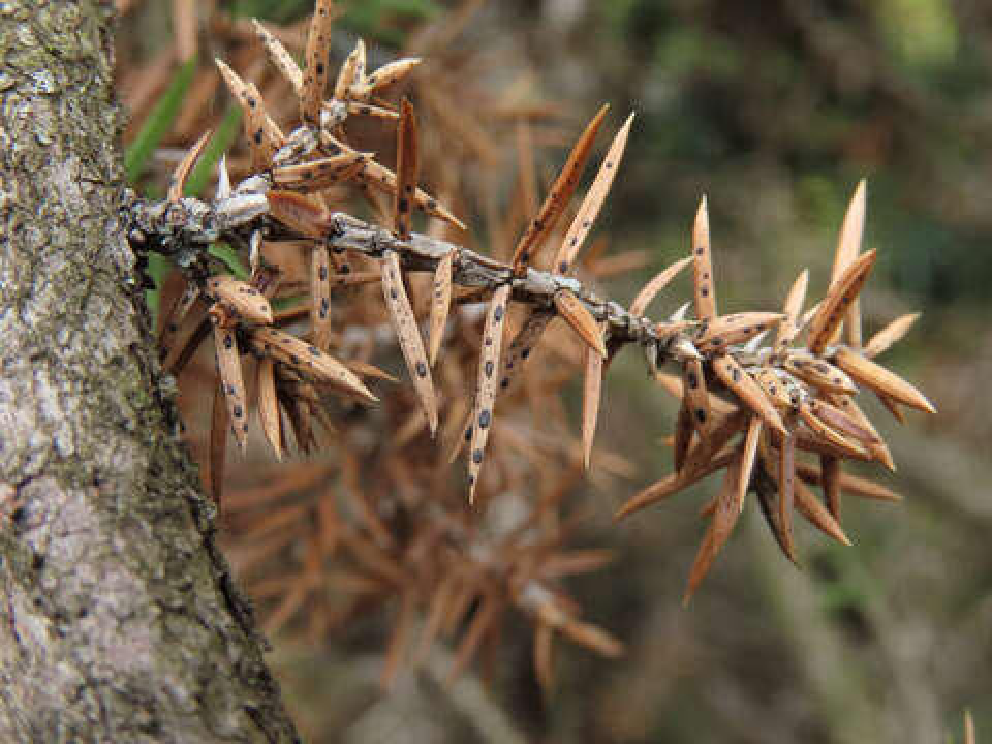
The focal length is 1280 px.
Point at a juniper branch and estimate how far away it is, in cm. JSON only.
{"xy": [375, 240], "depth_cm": 7.3}
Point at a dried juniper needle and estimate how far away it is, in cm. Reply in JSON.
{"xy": [486, 383], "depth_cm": 7.2}
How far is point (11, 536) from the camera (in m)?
0.066
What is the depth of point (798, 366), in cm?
7.8
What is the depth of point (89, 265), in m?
0.071
